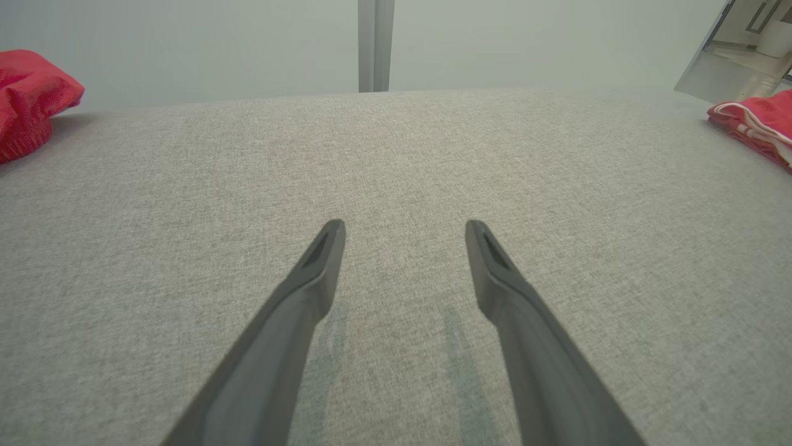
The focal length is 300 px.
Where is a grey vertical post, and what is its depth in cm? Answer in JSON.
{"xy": [375, 44], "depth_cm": 59.2}
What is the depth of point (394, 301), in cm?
13.2
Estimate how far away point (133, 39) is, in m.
0.453
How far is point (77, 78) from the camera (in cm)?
45.6
